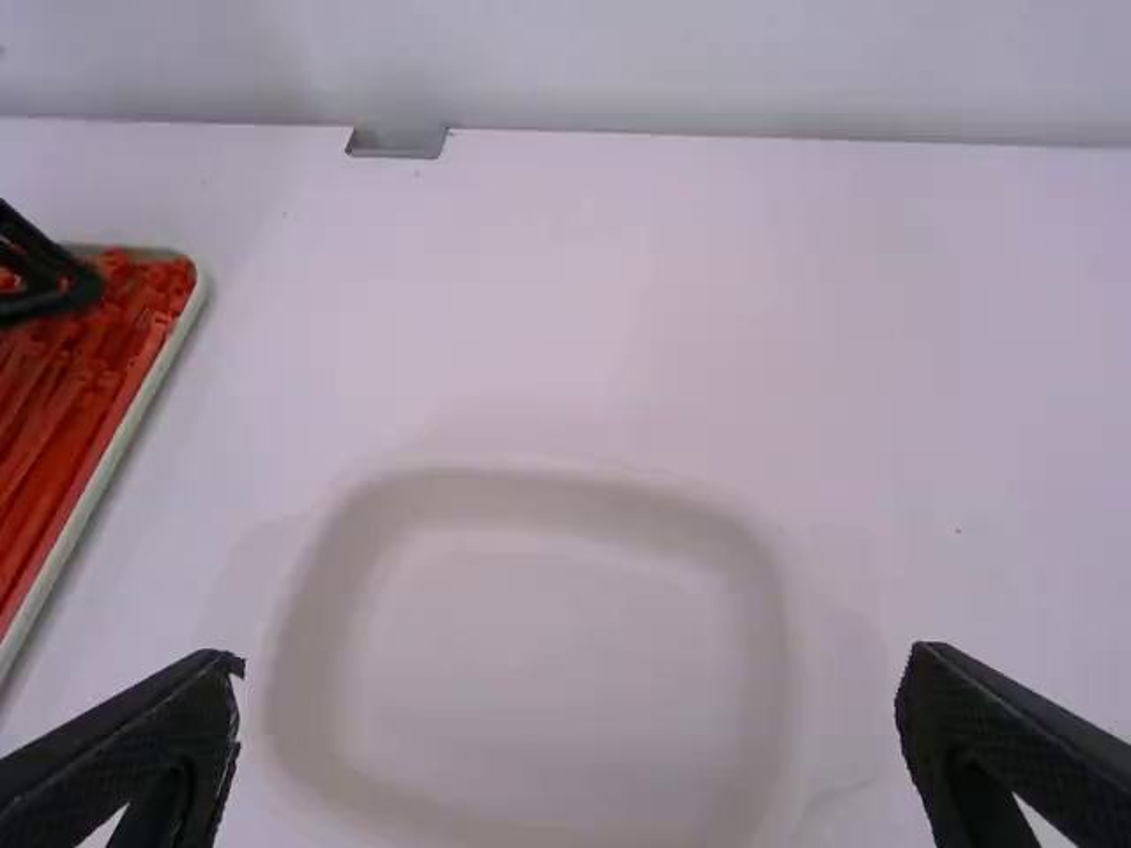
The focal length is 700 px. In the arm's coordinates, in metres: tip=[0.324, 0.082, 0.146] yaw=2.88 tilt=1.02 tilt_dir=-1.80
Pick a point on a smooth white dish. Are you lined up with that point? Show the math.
Smooth white dish: at (531, 483)
Going straight down, the gripper lands at: (604, 798)
Gap right in the picture ~ -0.025 m
Gap up in the picture ~ 0.113 m
Picture right, in the arm's axes = (cos(yaw), sin(yaw)) = (cos(2.88), sin(2.88)) = (-0.966, 0.259)
Picture up, in the arm's axes = (-sin(yaw), cos(yaw)) = (-0.259, -0.966)
Move = gap right * picture right + gap up * picture up = -0.025 * (-0.966, 0.259) + 0.113 * (-0.259, -0.966) = (-0.005, -0.116) m
Goal = tip + move = (0.324, 0.082) + (-0.005, -0.116) = (0.319, -0.034) m
Distance to move = sqrt((-0.005)**2 + (-0.116)**2) = 0.116 m
Lined up (within 0.02 m)? 0.116 >= 0.02, so no
